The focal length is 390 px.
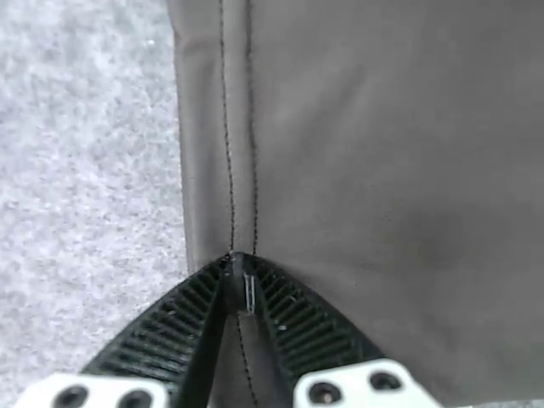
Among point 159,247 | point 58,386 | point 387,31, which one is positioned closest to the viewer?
point 58,386

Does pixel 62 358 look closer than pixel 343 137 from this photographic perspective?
No

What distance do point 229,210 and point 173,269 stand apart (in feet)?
0.091

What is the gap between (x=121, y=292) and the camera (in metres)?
0.125

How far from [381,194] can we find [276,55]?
0.049m

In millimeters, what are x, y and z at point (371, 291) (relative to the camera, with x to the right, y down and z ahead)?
(34, 29, 123)

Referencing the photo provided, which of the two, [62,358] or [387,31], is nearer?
[387,31]

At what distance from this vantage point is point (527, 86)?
0.337 feet

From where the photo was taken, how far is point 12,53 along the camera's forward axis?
99mm

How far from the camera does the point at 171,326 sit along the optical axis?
0.302 feet

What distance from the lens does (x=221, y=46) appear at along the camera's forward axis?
0.321 feet

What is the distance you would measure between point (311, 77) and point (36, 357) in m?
0.129

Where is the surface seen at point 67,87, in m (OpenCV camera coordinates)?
(-0.052, -0.030, 0.103)

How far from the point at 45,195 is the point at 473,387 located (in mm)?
150

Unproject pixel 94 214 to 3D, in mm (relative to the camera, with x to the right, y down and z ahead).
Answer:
(-50, 4, 115)

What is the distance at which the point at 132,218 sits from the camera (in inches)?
4.57

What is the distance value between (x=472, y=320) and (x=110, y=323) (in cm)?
11.8

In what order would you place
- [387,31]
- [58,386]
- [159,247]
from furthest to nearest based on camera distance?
[159,247] → [387,31] → [58,386]

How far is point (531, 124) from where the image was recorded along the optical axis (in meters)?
0.106

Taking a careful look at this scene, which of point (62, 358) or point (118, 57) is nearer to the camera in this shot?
point (118, 57)

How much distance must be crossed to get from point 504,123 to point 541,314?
64 millimetres

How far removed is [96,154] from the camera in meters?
0.109

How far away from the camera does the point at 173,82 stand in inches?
4.04
